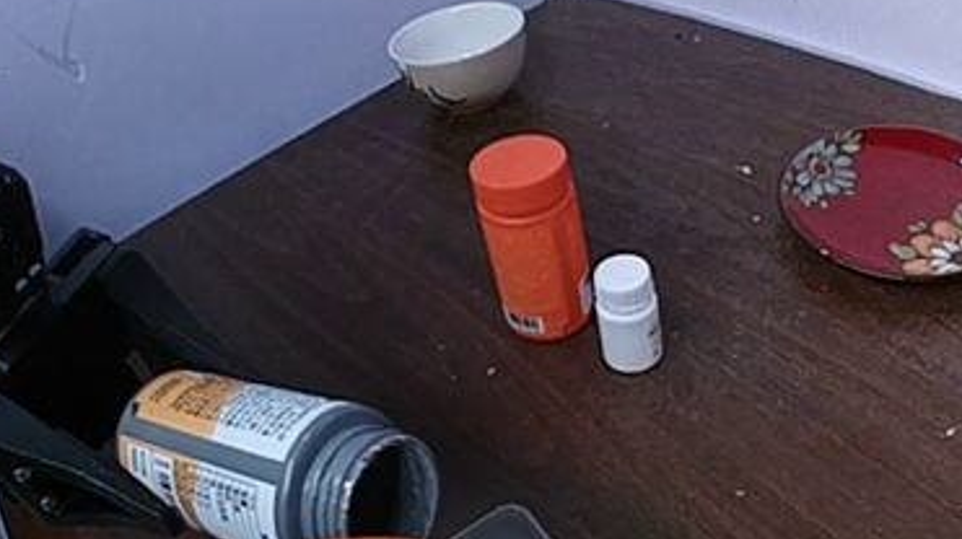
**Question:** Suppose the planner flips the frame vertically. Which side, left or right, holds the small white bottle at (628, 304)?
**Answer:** right

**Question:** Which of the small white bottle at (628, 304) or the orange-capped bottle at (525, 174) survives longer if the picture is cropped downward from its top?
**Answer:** the small white bottle

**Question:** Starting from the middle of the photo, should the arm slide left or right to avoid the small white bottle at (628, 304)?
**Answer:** left

